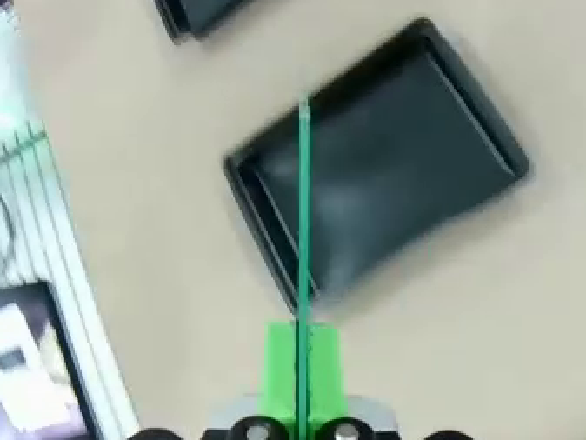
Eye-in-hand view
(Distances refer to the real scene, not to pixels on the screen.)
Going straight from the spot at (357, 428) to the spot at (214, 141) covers 0.43 m.
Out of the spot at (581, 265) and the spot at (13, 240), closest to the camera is the spot at (581, 265).
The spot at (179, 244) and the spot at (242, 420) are 0.41 m apart.
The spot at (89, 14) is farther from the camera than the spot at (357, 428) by 0.52 m.
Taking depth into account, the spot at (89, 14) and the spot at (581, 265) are 0.54 m apart.
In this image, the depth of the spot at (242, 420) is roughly 0.11 m.
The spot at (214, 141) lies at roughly 0.52 m from the camera.
